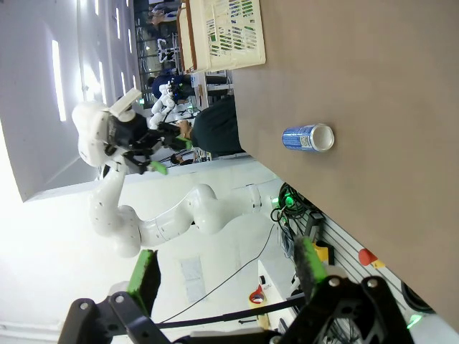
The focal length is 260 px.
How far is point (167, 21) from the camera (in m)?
5.75
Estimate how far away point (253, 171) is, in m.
1.97
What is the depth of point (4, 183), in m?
1.59
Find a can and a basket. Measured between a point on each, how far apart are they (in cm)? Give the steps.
Can: at (316, 137), depth ≈ 45.7 cm
Basket: at (222, 30), depth ≈ 61.6 cm
Difference in the image plane ≈ 36.6 cm
Depth difference = 61.6 - 45.7 = 15.9 cm
Distance = √(difference in the image plane² + depth difference²) = √(36.6² + 15.9²) = 39.9 cm
